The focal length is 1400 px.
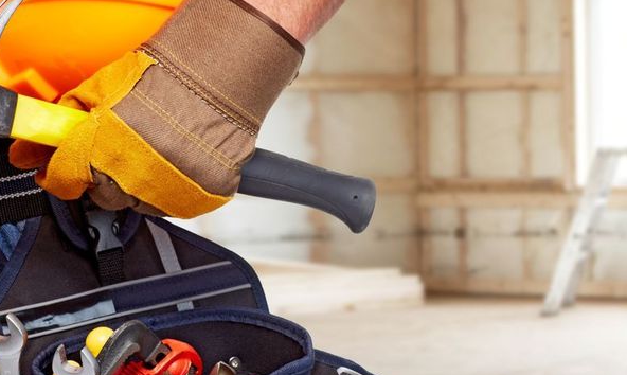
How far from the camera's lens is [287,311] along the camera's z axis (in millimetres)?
9179

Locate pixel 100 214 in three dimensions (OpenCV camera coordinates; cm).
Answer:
(-17, 2, 114)

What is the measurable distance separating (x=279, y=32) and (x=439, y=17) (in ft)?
31.8

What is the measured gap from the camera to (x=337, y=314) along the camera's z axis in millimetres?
9397

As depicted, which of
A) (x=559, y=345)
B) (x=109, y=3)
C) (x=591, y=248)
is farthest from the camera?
(x=591, y=248)

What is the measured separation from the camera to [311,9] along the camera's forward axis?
1070 millimetres

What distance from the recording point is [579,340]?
8.29 metres

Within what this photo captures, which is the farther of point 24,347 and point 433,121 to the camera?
point 433,121

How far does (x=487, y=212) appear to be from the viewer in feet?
34.7

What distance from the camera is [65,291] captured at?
1.13m

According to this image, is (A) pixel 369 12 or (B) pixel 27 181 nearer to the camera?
(B) pixel 27 181

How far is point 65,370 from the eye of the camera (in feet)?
3.41

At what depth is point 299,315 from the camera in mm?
9214

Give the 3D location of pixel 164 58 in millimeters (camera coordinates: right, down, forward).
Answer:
(-107, -92, 1010)

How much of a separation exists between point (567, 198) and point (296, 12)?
938cm

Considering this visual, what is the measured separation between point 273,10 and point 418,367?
21.5 ft

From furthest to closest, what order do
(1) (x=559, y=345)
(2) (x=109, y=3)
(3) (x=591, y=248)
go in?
(3) (x=591, y=248) > (1) (x=559, y=345) > (2) (x=109, y=3)

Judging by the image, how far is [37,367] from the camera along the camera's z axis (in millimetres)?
1066

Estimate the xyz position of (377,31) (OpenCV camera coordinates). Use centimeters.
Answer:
(48, -118, 1056)

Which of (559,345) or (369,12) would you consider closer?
(559,345)

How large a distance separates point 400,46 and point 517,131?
1129 mm

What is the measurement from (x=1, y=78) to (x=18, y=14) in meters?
0.06

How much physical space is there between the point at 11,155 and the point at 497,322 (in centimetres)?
822
